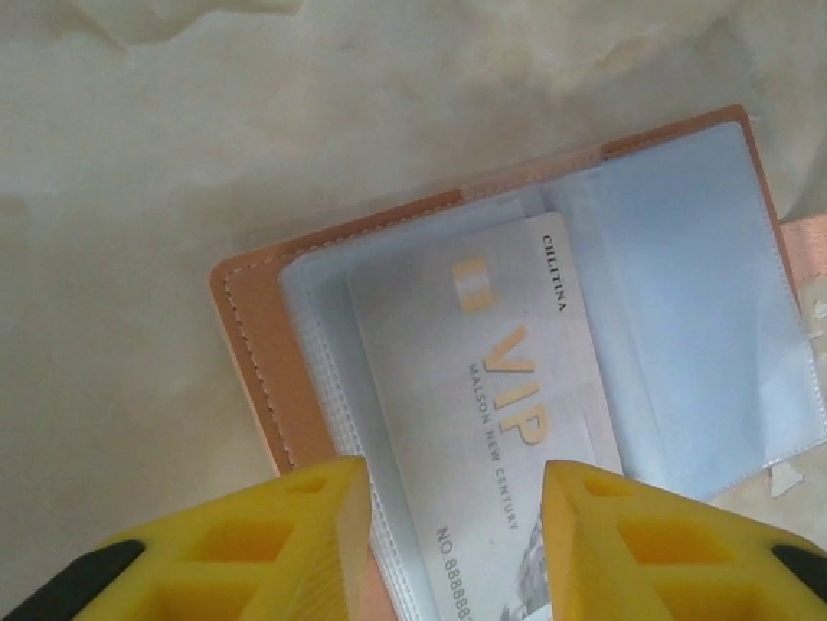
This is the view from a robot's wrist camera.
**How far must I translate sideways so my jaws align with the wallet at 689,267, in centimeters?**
right by 6.4 centimeters

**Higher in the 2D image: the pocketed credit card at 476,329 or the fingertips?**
the pocketed credit card at 476,329

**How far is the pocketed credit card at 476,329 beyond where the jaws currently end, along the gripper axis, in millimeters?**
about 38 millimeters

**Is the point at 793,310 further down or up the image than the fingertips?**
up

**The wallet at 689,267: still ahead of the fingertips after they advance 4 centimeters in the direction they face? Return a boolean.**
true

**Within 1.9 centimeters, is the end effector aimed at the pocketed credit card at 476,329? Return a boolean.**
true

